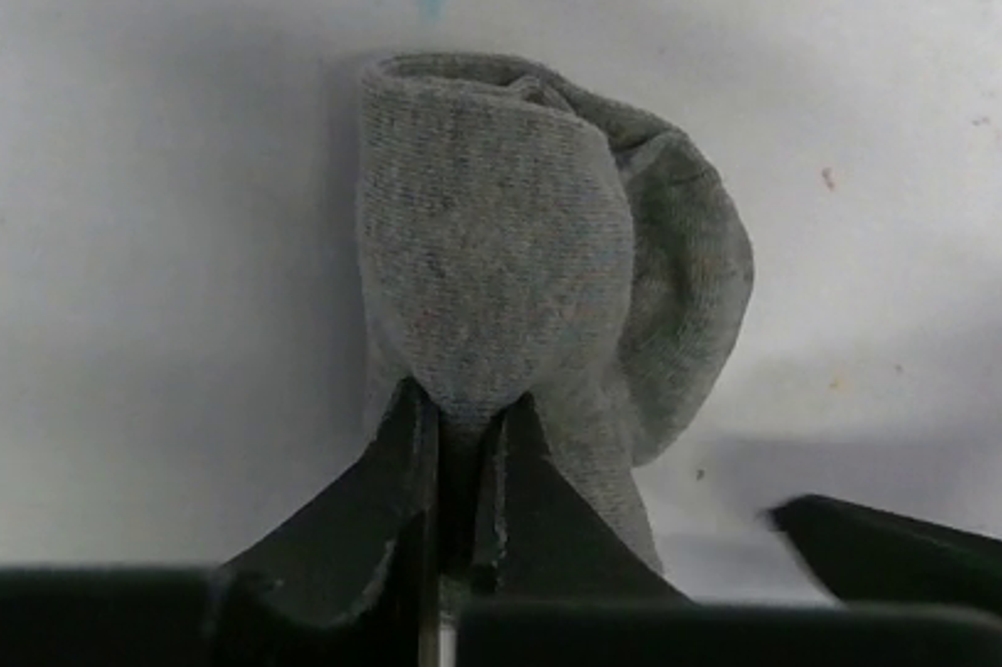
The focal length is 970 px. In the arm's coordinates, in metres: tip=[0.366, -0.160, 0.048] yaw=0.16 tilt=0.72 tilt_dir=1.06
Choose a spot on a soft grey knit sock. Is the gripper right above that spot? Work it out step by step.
Soft grey knit sock: pixel (555, 247)
Spot straight below the gripper: (389, 326)
Offset right in the picture ≈ 0.009 m
Offset up in the picture ≈ 0.026 m
Picture right, in the arm's axes = (cos(yaw), sin(yaw)) = (cos(0.16), sin(0.16)) = (0.987, 0.159)
Picture up, in the arm's axes = (-sin(yaw), cos(yaw)) = (-0.159, 0.987)
Move = offset right × picture right + offset up × picture up = 0.009 × (0.987, 0.159) + 0.026 × (-0.159, 0.987) = (0.005, 0.027) m
Goal = tip + move = (0.366, -0.160) + (0.005, 0.027) = (0.371, -0.133) m
Length of the move = √(0.005² + 0.027²) = 0.027 m
Lined up (within 0.02 m)? 0.027 ≥ 0.02, so no
